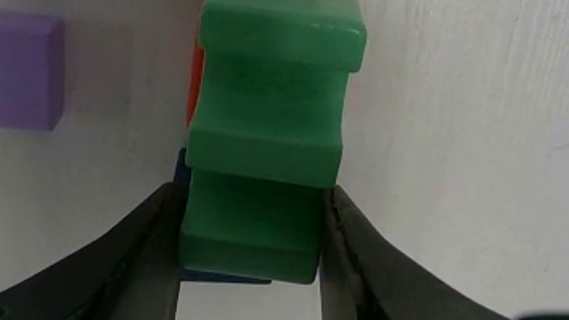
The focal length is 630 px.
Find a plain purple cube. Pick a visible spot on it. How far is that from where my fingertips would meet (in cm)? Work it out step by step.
Where the fingertips would meet: pixel (251, 197), depth ≈ 14.9 cm
Plain purple cube: pixel (0, 57), depth ≈ 16.6 cm
Ahead = object depth - fingertip depth = 16.6 - 14.9 = 1.7 cm
Right of the fingertips ≈ -6.7 cm
Down from the fingertips ≈ -3.5 cm
Straight-line distance = √(ahead² + right² + down²) = √(1.7² + (-6.7)² + (-3.5)²) = 7.7 cm
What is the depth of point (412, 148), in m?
0.200
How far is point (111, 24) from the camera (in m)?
0.179
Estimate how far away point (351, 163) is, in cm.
20.0
